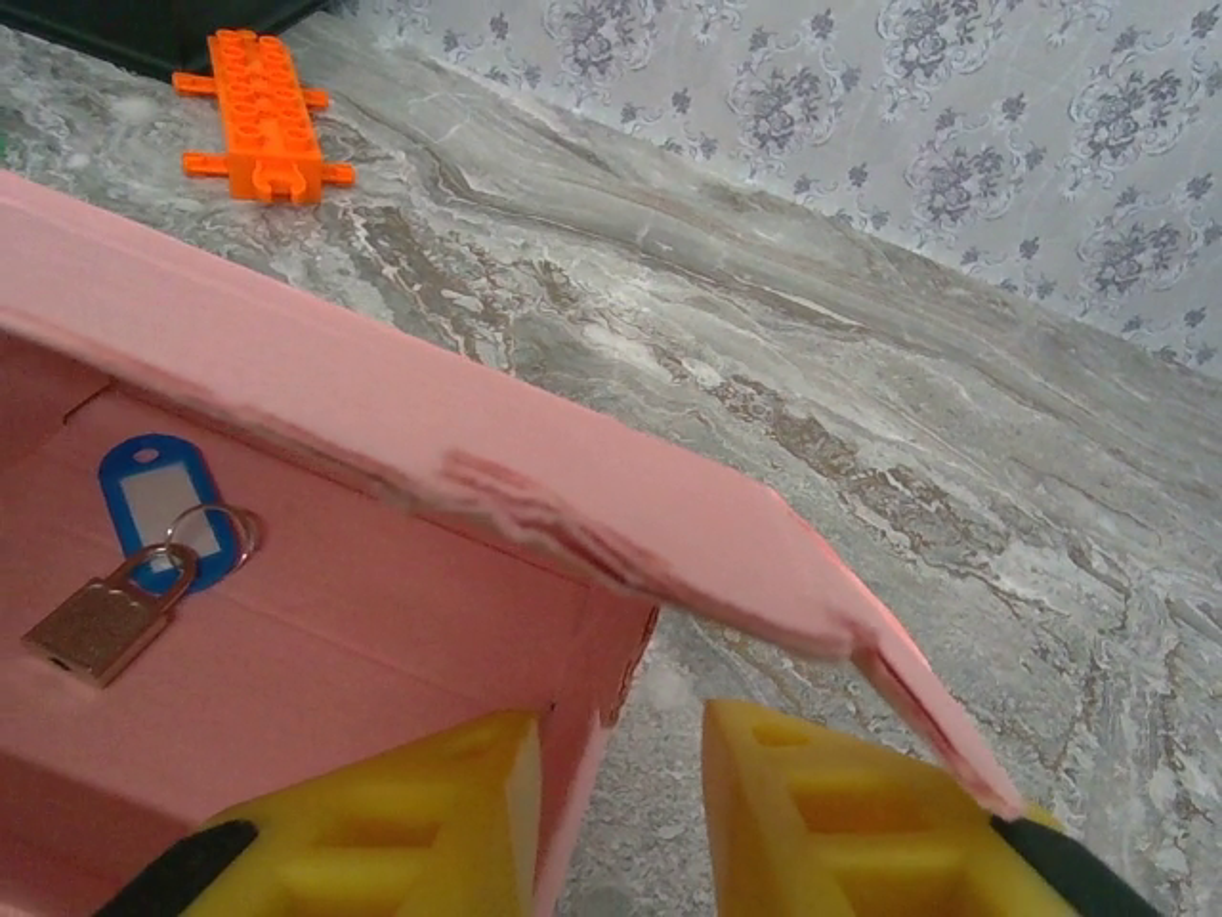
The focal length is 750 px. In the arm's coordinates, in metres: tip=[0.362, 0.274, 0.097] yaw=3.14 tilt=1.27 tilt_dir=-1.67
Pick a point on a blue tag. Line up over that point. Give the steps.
Blue tag: pixel (159, 493)
Going straight down, the gripper lands: below the image
Offset right in the image ≈ -0.097 m
Offset up in the image ≈ 0.085 m
Image right, in the arm's axes = (cos(yaw), sin(yaw)) = (cos(3.14), sin(3.14)) = (-1.000, 0.002)
Image up, in the arm's axes = (-sin(yaw), cos(yaw)) = (-0.002, -1.000)
Move = offset right * image right + offset up * image up = -0.097 * (-1.000, 0.002) + 0.085 * (-0.002, -1.000) = (0.097, -0.085) m
Target = tip + move = (0.362, 0.274) + (0.097, -0.085) = (0.459, 0.189) m
Distance to move = sqrt(0.097^2 + (-0.085)^2) = 0.129 m
Lined up before moving (within 0.02 m)? 0.129 >= 0.02, so no
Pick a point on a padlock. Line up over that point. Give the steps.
Padlock: pixel (96, 619)
Going straight down, the gripper lands: below the image
Offset right in the image ≈ -0.094 m
Offset up in the image ≈ 0.046 m
Image right, in the arm's axes = (cos(yaw), sin(yaw)) = (cos(3.14), sin(3.14)) = (-1.000, 0.002)
Image up, in the arm's axes = (-sin(yaw), cos(yaw)) = (-0.002, -1.000)
Move = offset right * image right + offset up * image up = -0.094 * (-1.000, 0.002) + 0.046 * (-0.002, -1.000) = (0.094, -0.046) m
Target = tip + move = (0.362, 0.274) + (0.094, -0.046) = (0.456, 0.228) m
Distance to move = sqrt(0.094^2 + (-0.046)^2) = 0.105 m
Lined up before moving (within 0.02 m)? 0.105 >= 0.02, so no
